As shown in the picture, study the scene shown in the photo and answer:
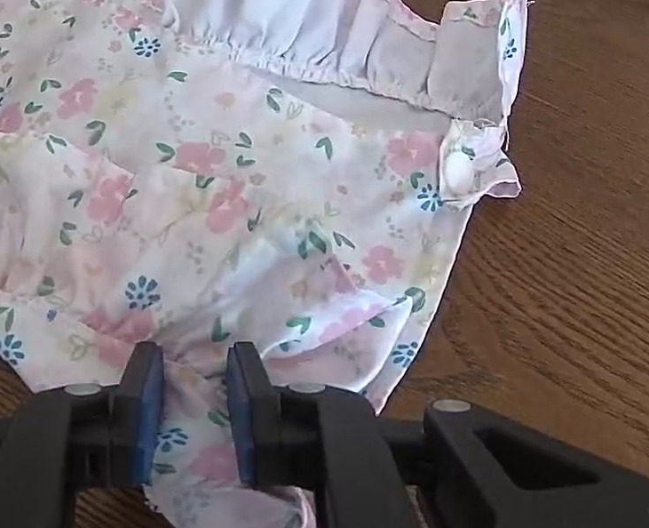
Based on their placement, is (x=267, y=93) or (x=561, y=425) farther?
(x=267, y=93)

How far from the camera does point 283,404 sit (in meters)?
0.10

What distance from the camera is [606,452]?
0.570 ft

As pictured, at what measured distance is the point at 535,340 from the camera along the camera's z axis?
192 mm

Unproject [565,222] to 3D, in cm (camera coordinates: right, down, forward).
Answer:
(8.4, -1.3, 22.1)

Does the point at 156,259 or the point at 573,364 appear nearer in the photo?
the point at 156,259

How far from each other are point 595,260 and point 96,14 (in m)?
0.20

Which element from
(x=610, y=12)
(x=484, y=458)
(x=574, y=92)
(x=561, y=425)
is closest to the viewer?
(x=484, y=458)

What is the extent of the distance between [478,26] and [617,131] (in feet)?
0.24

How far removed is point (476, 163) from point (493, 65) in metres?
0.04

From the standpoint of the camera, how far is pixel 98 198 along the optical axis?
0.18 m

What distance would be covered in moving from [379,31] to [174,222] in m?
0.12

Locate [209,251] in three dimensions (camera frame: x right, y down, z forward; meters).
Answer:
(-0.026, -0.003, 0.151)

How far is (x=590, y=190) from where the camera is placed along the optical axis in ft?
0.76

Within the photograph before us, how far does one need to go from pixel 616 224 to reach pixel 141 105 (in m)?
0.17

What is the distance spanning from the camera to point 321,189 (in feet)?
0.67

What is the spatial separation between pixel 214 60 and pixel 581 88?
160mm

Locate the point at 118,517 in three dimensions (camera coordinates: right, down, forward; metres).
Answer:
(-0.043, 0.057, 0.134)

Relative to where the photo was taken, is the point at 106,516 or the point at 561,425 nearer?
the point at 106,516

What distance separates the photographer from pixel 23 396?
0.16 metres

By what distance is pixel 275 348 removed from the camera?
0.475 ft

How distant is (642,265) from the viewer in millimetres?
215

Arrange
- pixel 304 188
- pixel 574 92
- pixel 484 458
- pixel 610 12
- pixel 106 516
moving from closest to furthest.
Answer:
pixel 484 458, pixel 106 516, pixel 304 188, pixel 574 92, pixel 610 12
